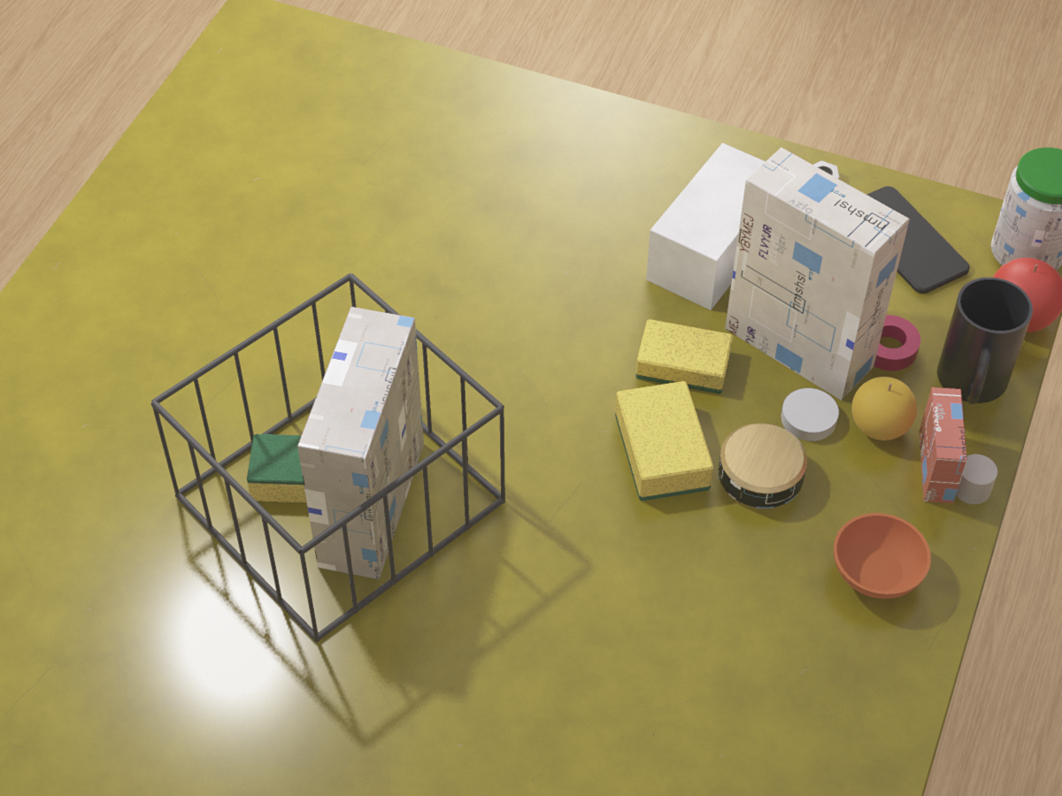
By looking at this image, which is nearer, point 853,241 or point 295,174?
point 853,241

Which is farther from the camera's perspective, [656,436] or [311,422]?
[656,436]

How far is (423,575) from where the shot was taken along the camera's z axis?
1718 mm

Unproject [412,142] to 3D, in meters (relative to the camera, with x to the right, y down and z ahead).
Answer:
(-0.137, -0.295, 2.082)

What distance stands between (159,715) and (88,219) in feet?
2.088

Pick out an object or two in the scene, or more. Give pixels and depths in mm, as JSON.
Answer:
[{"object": "cylinder", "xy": [977, 479], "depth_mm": 1748}]

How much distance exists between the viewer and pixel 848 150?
3.051 m

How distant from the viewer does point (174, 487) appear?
1757 mm

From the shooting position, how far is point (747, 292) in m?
1.843

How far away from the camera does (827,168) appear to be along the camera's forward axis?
203.9cm

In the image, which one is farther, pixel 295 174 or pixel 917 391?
pixel 295 174

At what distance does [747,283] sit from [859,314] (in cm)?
13.8

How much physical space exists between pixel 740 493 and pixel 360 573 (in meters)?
0.376

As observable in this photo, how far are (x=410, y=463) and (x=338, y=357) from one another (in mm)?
174

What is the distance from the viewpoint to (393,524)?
5.689 feet

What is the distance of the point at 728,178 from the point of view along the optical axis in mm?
1937

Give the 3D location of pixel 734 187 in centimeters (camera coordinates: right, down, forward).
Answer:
(21.9, -22.6, 192.9)

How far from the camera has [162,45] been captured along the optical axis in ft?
10.528
